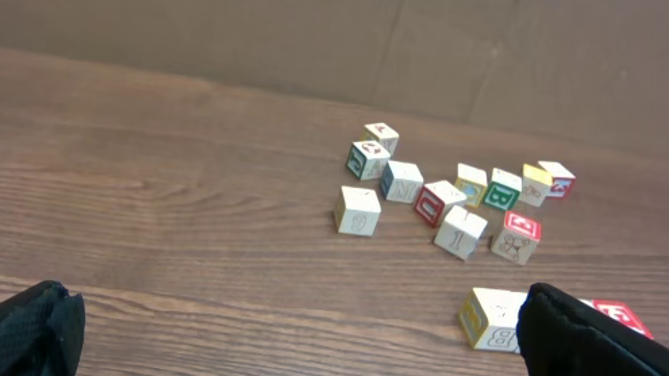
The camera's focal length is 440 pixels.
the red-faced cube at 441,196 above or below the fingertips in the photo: above
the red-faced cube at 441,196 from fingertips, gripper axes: right 141 mm; down 139 mm; forward 269 mm
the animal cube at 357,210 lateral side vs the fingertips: right
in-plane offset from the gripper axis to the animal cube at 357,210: right 59 mm; down 129 mm
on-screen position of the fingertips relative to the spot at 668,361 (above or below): above
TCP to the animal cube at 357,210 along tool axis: 233 mm
